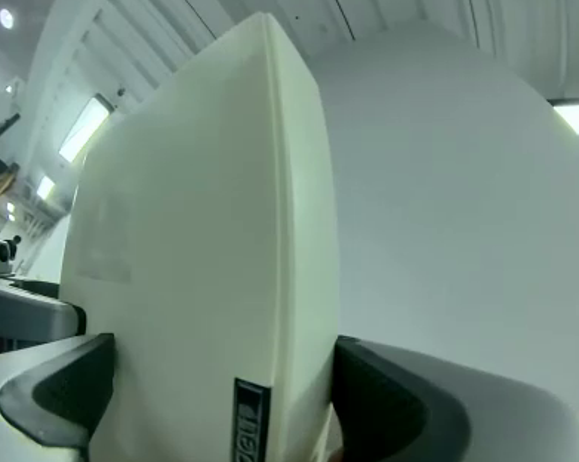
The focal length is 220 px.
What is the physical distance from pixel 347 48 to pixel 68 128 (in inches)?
111.76

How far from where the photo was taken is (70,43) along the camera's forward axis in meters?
0.85

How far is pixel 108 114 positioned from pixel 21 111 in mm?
1666

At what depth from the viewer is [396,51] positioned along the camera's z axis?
81.6 centimetres

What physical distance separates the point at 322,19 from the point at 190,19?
32.34 inches

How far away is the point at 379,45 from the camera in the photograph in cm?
92.4

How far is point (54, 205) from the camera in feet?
9.31

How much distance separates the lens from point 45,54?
0.78 metres

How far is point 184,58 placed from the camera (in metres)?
1.19

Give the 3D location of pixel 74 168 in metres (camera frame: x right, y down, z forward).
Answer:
(-2.834, -0.862, 2.036)

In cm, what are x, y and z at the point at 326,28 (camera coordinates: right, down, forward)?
(30.2, -118.0, 109.2)

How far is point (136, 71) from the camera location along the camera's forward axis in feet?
3.99

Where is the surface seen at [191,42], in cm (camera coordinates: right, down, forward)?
(-56.5, -127.5, 110.8)

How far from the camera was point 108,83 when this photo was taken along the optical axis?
125.5 cm

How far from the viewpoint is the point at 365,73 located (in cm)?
81.2
